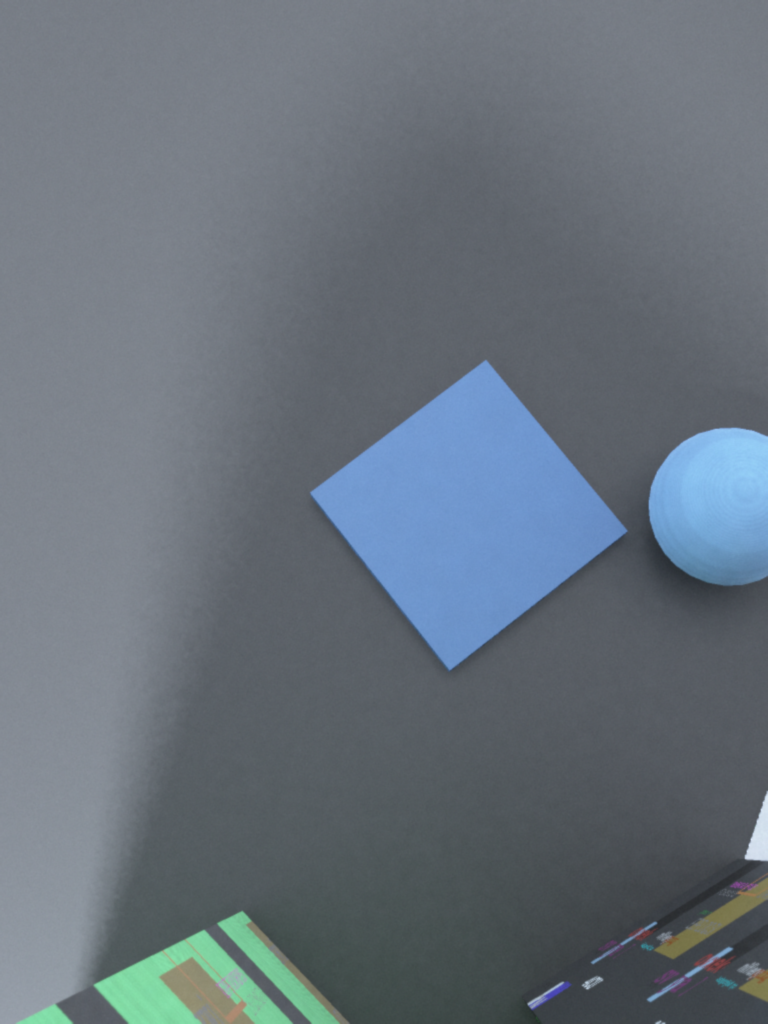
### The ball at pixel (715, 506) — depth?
About 33.4 cm

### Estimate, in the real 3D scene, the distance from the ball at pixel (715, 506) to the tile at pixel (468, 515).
About 6.1 cm

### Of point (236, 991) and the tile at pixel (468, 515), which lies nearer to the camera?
Point (236, 991)

